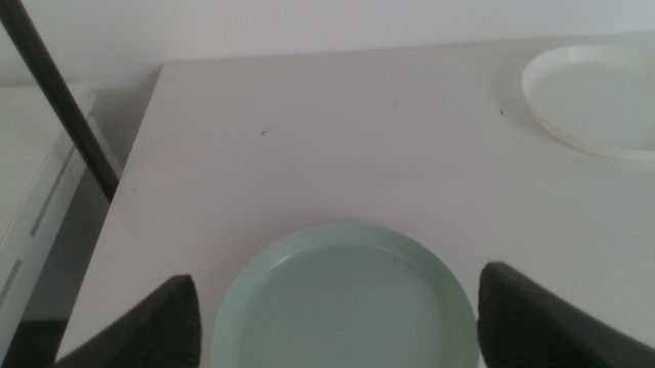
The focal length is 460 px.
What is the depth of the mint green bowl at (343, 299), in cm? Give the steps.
Physical span ≈ 17.8 cm
Edges: (226, 294), (465, 294)
Apparent span = 465 - 226 = 239 px
Distance = focal length * physical span / apparent span = 460 * 17.8 / 239 = 34.3 cm
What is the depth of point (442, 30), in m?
0.59
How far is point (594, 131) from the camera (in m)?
0.50
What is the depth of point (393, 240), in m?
0.38
